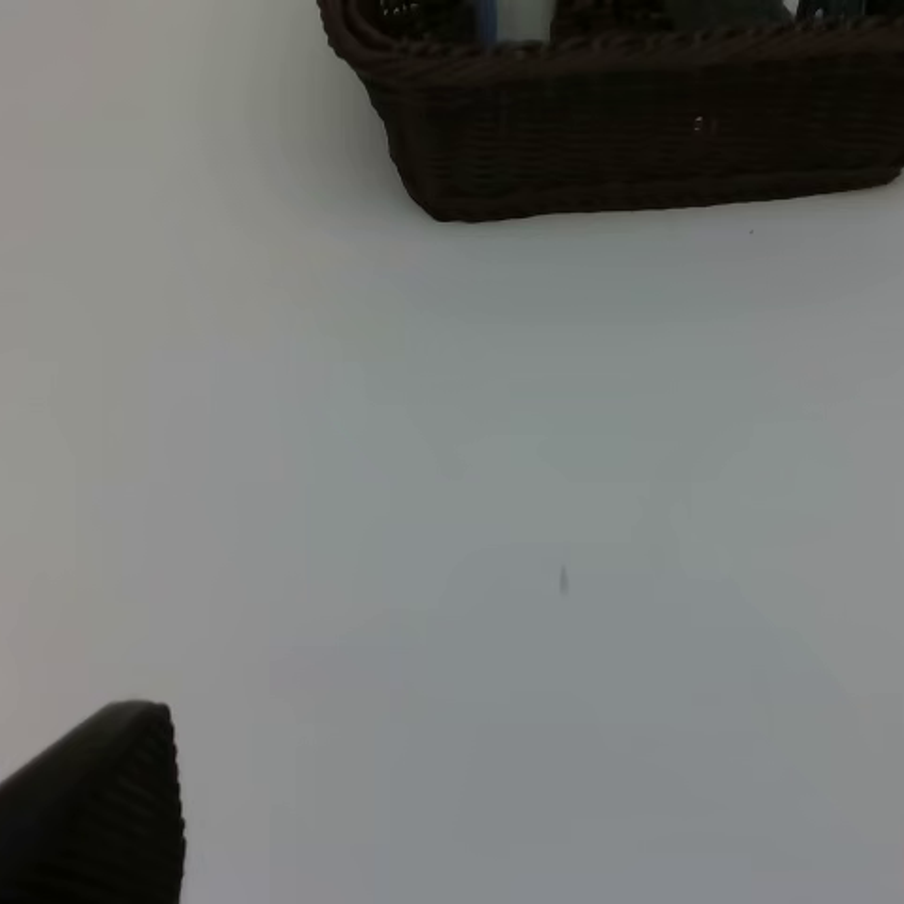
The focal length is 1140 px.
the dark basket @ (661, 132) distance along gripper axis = 16 in
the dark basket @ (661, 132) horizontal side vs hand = right
